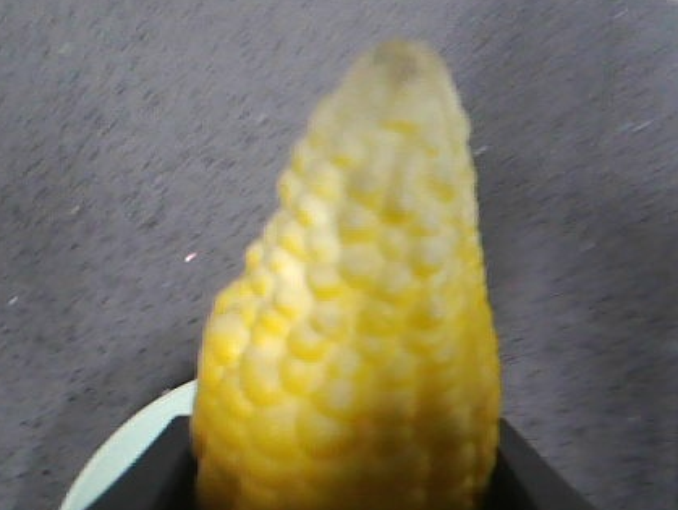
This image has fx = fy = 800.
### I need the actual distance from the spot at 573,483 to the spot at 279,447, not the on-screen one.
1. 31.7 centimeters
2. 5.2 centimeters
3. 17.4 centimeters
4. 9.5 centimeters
1

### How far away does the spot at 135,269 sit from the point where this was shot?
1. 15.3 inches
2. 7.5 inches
1

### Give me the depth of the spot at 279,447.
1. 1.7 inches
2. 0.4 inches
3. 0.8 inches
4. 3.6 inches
4

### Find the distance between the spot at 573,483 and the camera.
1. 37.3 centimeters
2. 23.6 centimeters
1

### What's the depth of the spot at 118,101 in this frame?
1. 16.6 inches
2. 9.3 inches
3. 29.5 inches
1

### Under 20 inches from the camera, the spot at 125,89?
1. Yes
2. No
1

